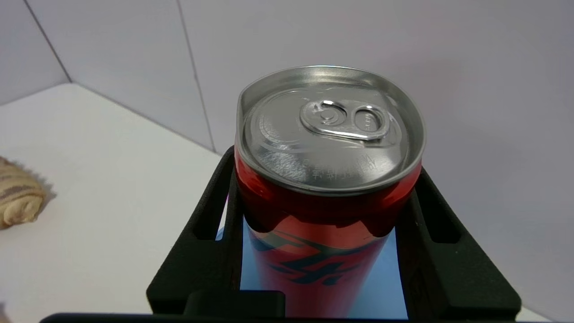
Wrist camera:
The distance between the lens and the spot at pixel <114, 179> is 37 cm.
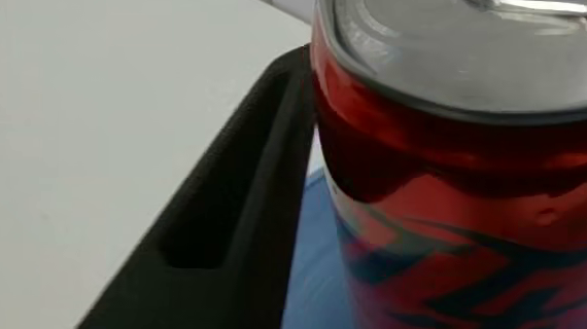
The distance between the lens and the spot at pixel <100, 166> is 31 cm.
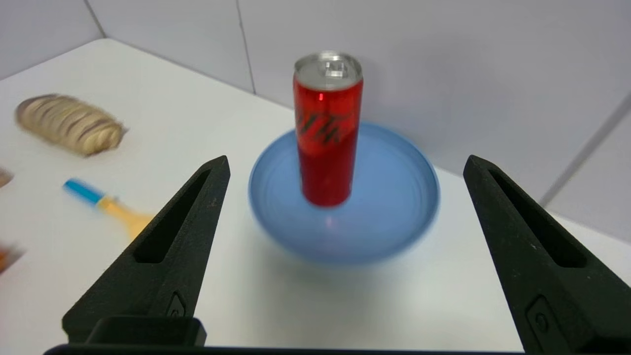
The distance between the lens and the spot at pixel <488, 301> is 29 cm.
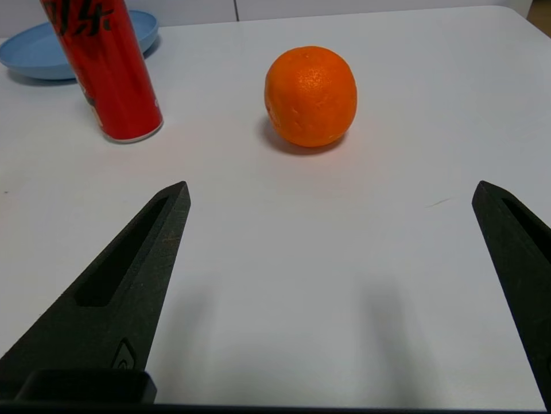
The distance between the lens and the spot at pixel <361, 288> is 21 cm.
